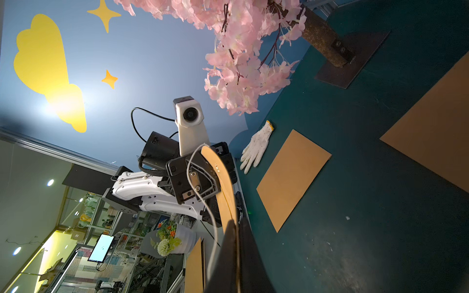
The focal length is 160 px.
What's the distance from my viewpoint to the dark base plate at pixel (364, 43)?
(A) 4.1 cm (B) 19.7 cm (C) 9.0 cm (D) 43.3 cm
D
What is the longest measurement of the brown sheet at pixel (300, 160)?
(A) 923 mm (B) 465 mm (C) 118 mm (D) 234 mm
D
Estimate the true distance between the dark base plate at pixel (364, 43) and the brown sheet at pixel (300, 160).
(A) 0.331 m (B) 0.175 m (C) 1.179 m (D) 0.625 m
A
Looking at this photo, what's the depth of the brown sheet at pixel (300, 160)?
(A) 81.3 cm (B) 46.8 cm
B
